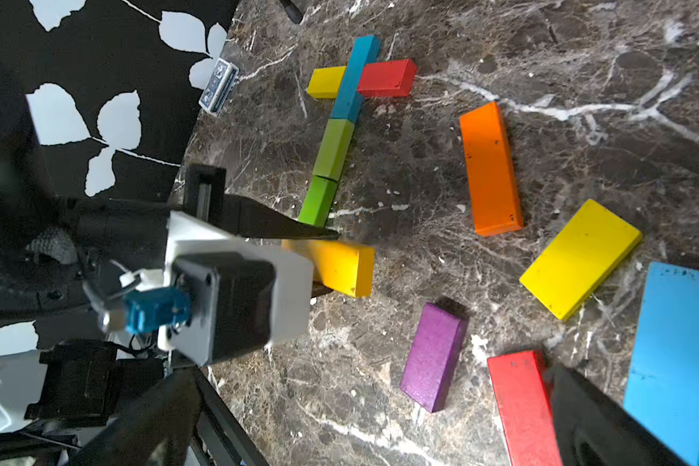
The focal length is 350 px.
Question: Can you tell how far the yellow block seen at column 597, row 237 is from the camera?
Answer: roughly 19.4 cm

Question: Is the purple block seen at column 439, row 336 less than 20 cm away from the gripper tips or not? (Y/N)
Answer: Y

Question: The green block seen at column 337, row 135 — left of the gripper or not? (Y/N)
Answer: Y

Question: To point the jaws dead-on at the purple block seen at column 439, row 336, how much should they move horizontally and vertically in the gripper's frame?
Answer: right 4.8 cm, down 10.2 cm

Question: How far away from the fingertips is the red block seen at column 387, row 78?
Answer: roughly 28.9 cm

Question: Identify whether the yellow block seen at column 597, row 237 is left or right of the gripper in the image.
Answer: right

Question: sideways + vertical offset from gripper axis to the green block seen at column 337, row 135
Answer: left 3.3 cm, down 3.2 cm

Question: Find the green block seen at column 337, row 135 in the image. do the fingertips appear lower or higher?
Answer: lower

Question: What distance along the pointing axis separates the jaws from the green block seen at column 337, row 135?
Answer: roughly 29.0 cm

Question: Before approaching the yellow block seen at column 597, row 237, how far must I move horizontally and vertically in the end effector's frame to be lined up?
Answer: right 12.5 cm, down 2.2 cm

